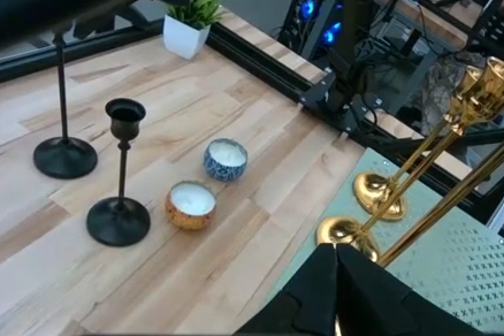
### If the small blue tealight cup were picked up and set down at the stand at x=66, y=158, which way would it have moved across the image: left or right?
left

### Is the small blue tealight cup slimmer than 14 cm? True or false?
true

